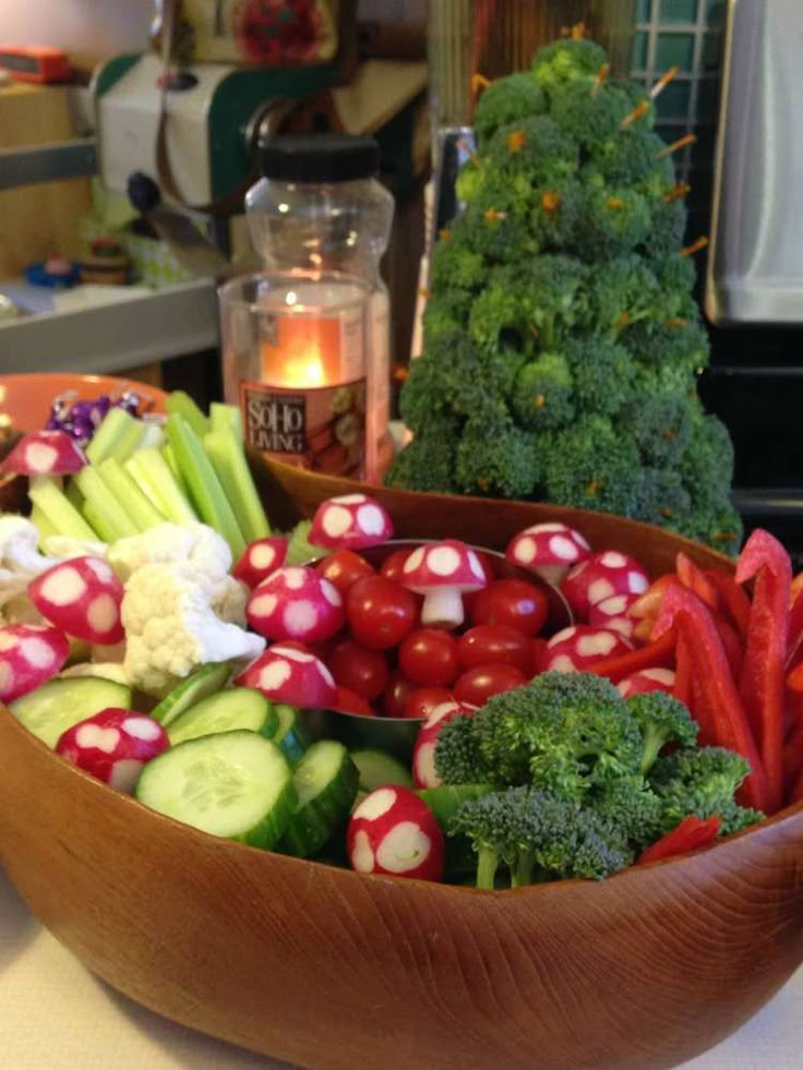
Set the gripper width for the cauliflower floret at (176,627): how wide is it? Reply in plain English.
=> The cauliflower floret at (176,627) has a width of 4.4 cm.
wondering how long the bottle lid is
Reply in plain English.
=> The object referred to as the bottle lid is roughly 5.5 cm long.
Which object lies further away from the lens, the broccoli floret at (536,837) or the cauliflower floret at (176,627)? Reply in plain English.
=> Between the broccoli floret at (536,837) and the cauliflower floret at (176,627), the more distant from the lens is the cauliflower floret.
How long is the cucumber slice at (223,786) at its longest point? Reply in plain English.
=> Tip to tip, the cucumber slice at (223,786) measures about 4.6 cm.
Give an estimate of the overall length of the broccoli floret at (536,837). Reply in plain English.
=> Physically, the broccoli floret at (536,837) is about 5.1 cm in length.
